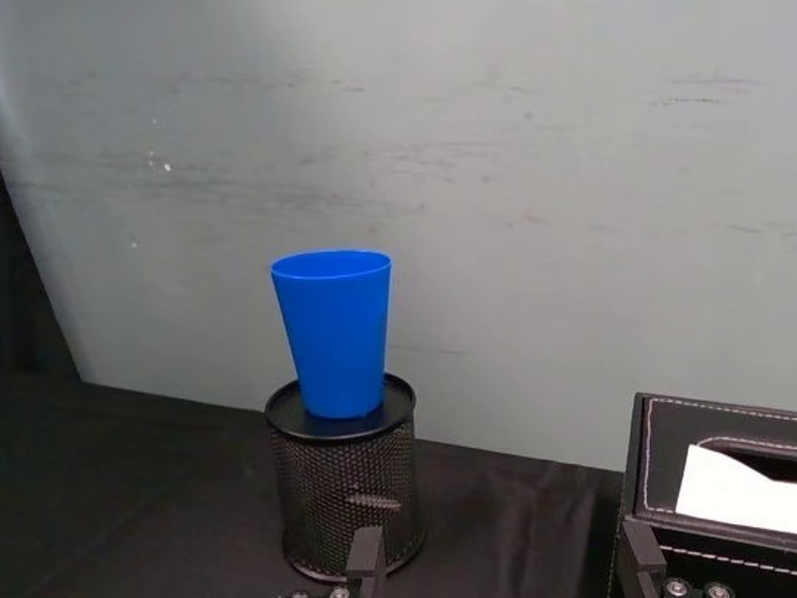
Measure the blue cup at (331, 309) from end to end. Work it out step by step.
Actual span ≈ 9.5 cm
Endpoints: (331, 251), (331, 417)
Span in the image = 417 − 251 = 166 px
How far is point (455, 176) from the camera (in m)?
0.69
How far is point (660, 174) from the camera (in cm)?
63.0
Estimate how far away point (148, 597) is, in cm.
32.0
